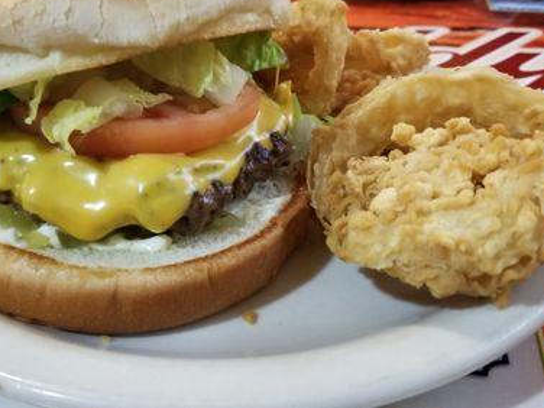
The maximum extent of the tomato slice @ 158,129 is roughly 7 cm.
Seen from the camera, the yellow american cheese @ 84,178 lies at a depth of 34 cm.
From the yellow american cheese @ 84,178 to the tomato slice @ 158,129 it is 3 cm.
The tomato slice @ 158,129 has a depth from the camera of 35 cm.
